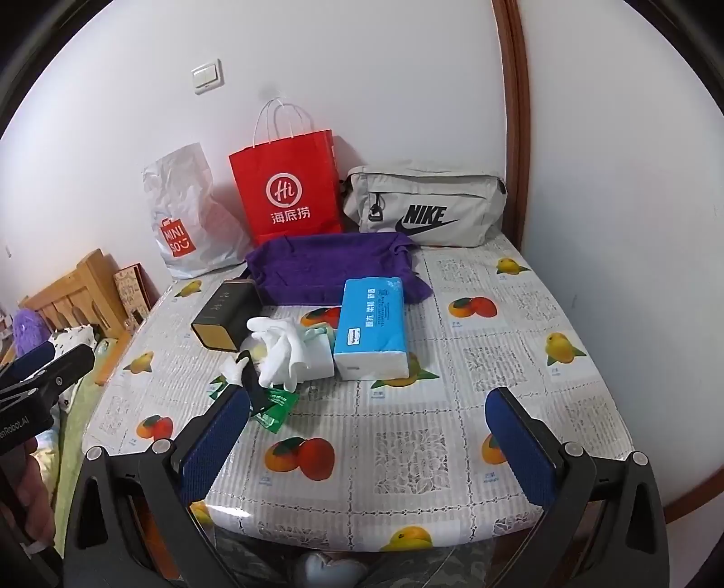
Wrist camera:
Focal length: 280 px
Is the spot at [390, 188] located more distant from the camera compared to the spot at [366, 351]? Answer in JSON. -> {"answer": true}
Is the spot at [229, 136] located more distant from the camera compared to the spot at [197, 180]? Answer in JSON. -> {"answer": true}
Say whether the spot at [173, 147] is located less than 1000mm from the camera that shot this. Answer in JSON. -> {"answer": true}
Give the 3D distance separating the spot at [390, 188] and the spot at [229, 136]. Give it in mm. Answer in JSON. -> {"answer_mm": 465}
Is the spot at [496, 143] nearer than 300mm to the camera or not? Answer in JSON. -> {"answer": false}
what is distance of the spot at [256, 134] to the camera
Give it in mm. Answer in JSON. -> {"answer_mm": 583}
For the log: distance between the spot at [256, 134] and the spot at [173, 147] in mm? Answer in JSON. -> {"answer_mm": 268}
